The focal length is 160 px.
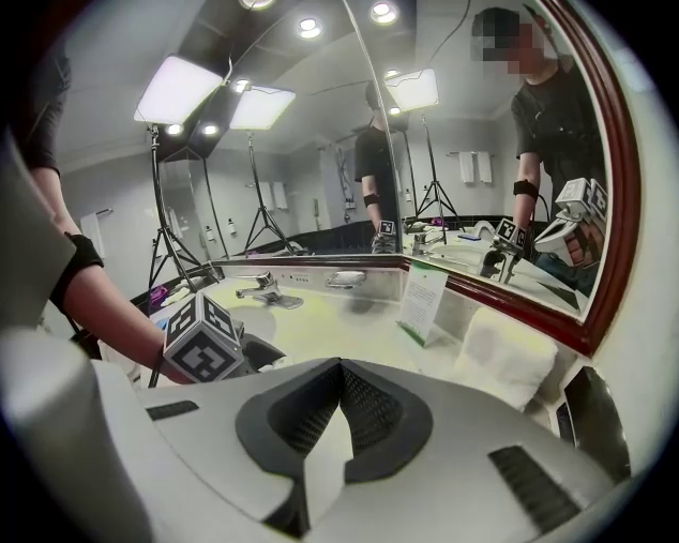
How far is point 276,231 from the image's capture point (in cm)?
108.2

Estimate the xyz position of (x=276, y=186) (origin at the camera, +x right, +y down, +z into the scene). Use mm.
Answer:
(-834, -1126, 1937)

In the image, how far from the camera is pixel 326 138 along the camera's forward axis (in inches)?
68.31

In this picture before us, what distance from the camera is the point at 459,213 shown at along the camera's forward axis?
1.627 m

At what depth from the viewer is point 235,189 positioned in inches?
59.37

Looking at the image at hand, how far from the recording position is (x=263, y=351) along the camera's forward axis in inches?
10.10

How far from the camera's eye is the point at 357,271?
1.482 feet

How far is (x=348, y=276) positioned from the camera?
1.445 feet

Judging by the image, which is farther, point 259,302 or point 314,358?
point 259,302

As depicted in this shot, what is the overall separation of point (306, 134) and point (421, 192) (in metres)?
1.673

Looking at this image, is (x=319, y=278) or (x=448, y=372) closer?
(x=448, y=372)

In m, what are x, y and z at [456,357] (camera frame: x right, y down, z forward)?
(0.201, 0.147, 0.219)

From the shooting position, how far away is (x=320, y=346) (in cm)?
32.7

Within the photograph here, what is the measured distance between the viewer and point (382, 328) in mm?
344

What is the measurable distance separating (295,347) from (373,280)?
264 mm

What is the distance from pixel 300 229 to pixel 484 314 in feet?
7.933

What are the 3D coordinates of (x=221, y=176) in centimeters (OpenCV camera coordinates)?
(-126.4, -102.1, 136.4)

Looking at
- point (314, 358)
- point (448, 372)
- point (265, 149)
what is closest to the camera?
point (448, 372)

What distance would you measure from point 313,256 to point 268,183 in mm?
1877

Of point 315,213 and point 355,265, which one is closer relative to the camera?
point 355,265

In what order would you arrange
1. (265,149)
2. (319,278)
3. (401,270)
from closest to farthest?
1. (401,270)
2. (319,278)
3. (265,149)

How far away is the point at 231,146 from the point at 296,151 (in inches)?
33.81

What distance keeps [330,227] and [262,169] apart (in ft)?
3.853
